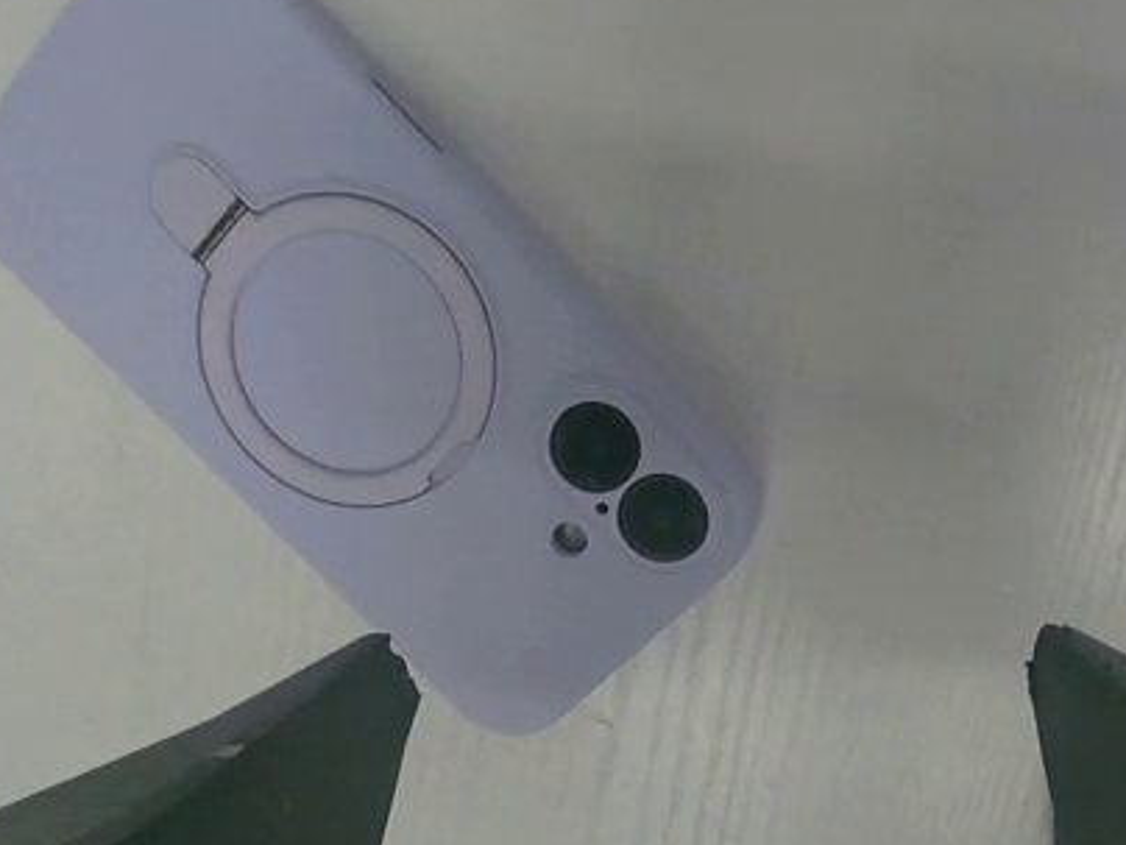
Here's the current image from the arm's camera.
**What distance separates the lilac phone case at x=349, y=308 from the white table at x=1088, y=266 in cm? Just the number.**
13.1

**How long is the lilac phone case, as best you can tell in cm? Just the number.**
15.4

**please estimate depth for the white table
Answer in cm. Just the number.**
18.4

